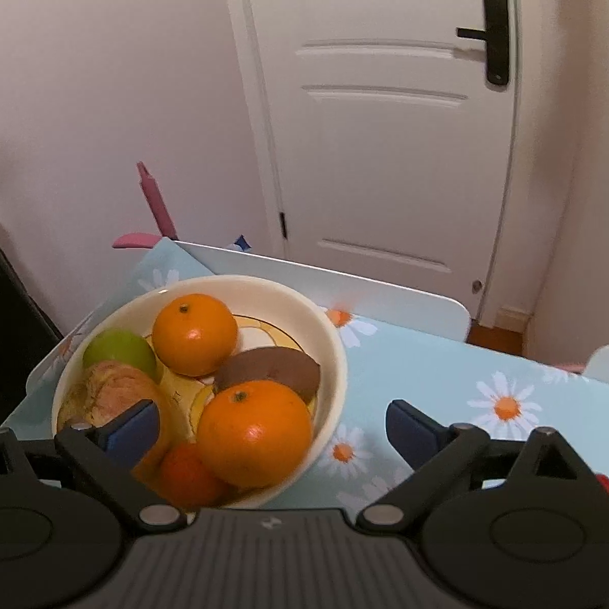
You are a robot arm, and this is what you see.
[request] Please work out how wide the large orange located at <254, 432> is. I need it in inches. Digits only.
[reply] 2
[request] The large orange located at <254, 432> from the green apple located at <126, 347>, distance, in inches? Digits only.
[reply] 5
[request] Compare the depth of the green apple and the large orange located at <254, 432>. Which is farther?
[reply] green apple
